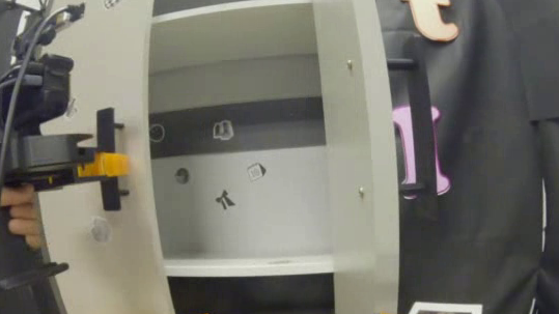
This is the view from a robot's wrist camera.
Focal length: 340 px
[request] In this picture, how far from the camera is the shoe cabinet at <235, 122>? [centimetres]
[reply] 73.8 cm
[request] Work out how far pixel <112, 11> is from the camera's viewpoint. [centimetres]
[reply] 44.6 cm
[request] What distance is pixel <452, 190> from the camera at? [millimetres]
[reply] 927 mm
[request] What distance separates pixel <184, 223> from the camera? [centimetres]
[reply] 75.0 cm
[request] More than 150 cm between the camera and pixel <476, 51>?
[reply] No
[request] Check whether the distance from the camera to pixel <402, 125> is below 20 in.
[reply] No
